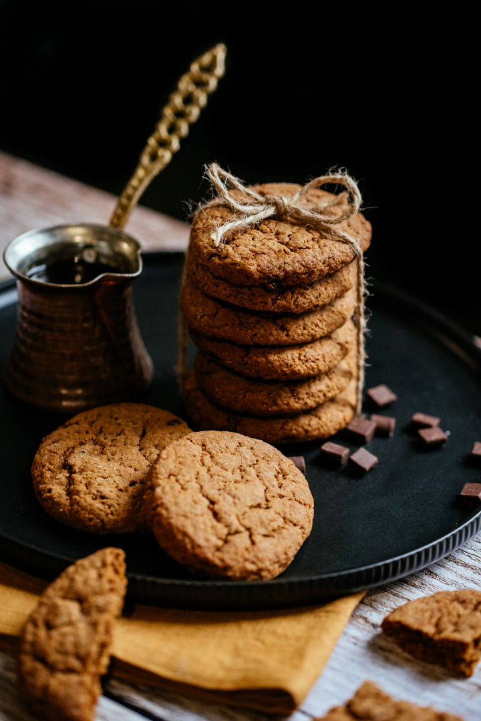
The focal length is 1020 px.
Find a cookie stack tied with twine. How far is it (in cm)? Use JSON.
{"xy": [276, 308], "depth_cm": 40.3}
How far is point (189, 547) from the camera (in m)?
0.360
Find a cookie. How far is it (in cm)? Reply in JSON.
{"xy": [275, 244], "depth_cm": 40.5}
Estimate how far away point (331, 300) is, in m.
0.421
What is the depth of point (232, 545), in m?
0.363
